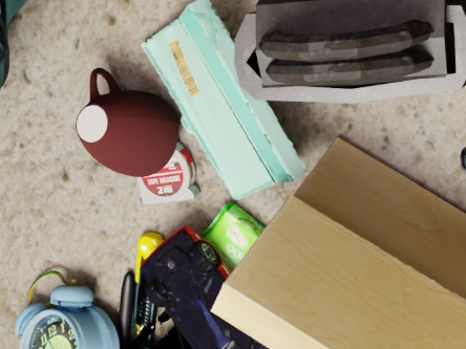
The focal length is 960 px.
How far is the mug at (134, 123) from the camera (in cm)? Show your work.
Edges: (83, 107), (174, 152)
Actual size ≈ 10.0 cm
Size in pixels = √((174 − 83)² + (152 − 107)²) = 102 px
Distance from the camera = focal length × actual size / size in pixels = 960 × 10.0 / 102 = 94.1 cm
